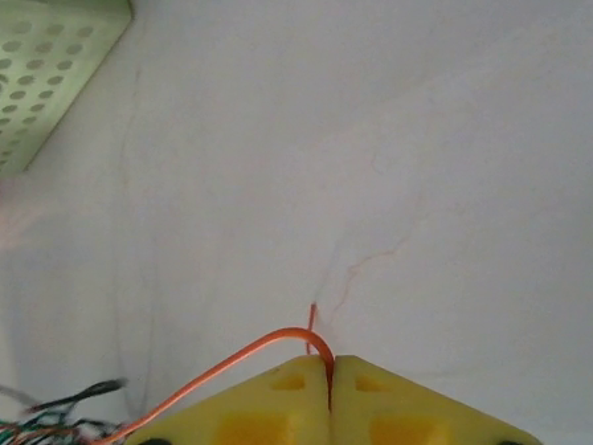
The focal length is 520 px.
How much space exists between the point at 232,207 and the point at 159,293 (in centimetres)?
8.5

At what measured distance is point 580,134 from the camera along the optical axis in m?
0.144

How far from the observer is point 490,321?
0.563 ft

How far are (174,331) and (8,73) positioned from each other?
0.163m

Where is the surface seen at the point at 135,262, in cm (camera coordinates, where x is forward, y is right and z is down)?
(31.3, -9.4, 2.3)

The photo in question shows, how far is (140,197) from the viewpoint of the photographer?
29.8 centimetres

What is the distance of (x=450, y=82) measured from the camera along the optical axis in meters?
0.167

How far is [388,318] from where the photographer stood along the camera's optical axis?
0.654 ft

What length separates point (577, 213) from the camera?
14.8 centimetres

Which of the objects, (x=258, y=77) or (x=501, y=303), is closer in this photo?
(x=501, y=303)

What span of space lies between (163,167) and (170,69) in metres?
0.051

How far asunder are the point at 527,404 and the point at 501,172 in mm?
76

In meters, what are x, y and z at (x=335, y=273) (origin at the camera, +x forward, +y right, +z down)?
(0.213, 0.016, 0.021)

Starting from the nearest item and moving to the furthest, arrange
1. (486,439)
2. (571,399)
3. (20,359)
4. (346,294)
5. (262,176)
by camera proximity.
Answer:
(486,439)
(571,399)
(346,294)
(262,176)
(20,359)

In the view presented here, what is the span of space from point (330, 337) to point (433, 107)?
0.104m

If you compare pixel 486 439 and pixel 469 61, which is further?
pixel 469 61

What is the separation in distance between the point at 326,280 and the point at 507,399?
0.081 meters

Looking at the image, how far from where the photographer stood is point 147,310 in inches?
12.30

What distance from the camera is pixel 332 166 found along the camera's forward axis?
0.205m

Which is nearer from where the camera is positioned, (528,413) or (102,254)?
(528,413)

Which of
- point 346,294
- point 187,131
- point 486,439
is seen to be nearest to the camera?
point 486,439

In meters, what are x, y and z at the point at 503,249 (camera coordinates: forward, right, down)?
(0.164, 0.067, 0.009)

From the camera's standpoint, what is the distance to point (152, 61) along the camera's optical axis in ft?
0.889
